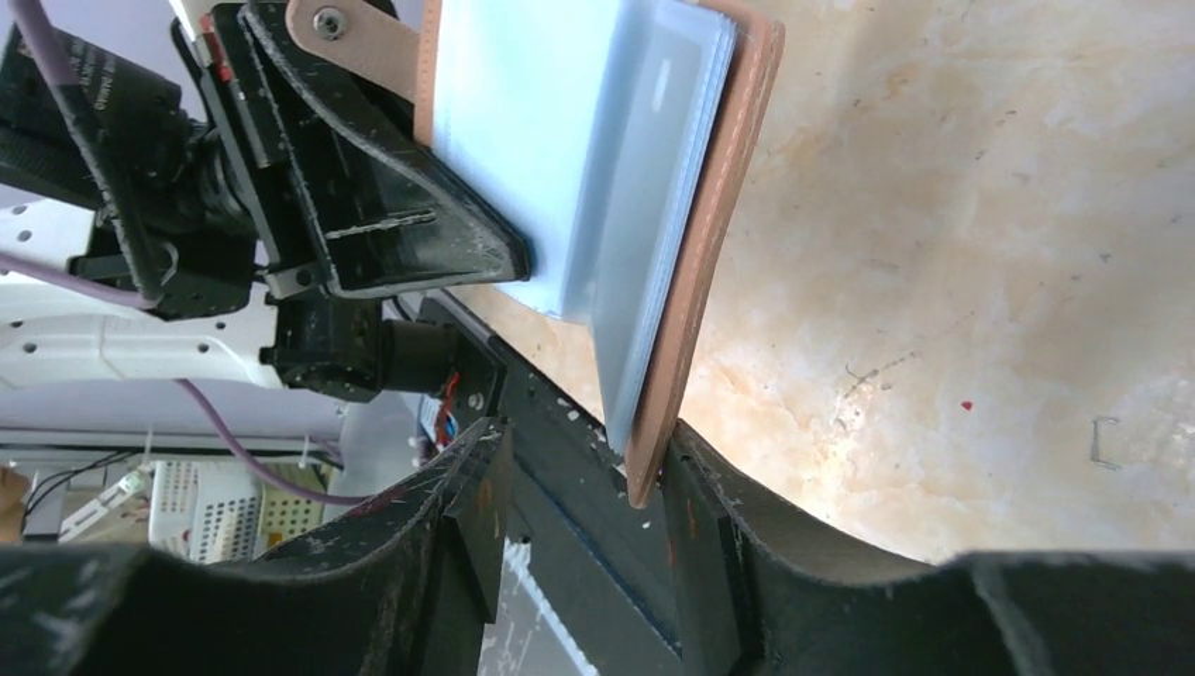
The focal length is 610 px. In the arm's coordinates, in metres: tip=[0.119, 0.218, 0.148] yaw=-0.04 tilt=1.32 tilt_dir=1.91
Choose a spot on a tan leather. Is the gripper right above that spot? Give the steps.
Tan leather: at (761, 31)
Where the gripper would land: (886, 453)
Gap right in the picture ≈ 0.075 m, after correcting for the viewing angle (in raw pixels, the point is left of the landing spot)
Gap up in the picture ≈ 0.051 m
Picture right, in the arm's axes = (cos(yaw), sin(yaw)) = (cos(-0.04), sin(-0.04)) = (0.999, -0.040)
Picture up, in the arm's axes = (-sin(yaw), cos(yaw)) = (0.040, 0.999)
Move = gap right × picture right + gap up × picture up = 0.075 × (0.999, -0.040) + 0.051 × (0.040, 0.999) = (0.077, 0.048) m
New position = tip + move = (0.119, 0.218) + (0.077, 0.048) = (0.196, 0.266) m
Distance to move = √(0.077² + 0.048²) = 0.091 m
Lined up (within 0.02 m)? 0.091 ≥ 0.02, so no
